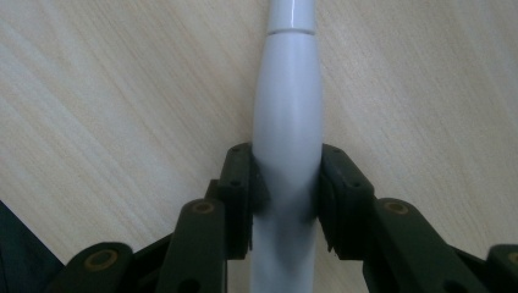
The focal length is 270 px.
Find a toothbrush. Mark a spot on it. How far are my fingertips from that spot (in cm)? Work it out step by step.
Where the fingertips would meet: at (279, 161), depth ≈ 11.2 cm
Toothbrush: at (286, 141), depth ≈ 8.4 cm
Ahead = object depth - fingertip depth = 8.4 - 11.2 = -2.8 cm
Right of the fingertips ≈ 0.0 cm
Down from the fingertips ≈ -0.8 cm
Distance = √(ahead² + right² + down²) = √((-2.8)² + 0.0² + (-0.8)²) = 2.9 cm
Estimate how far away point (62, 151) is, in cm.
11.4
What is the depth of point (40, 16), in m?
0.099
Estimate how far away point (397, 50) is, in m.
0.105
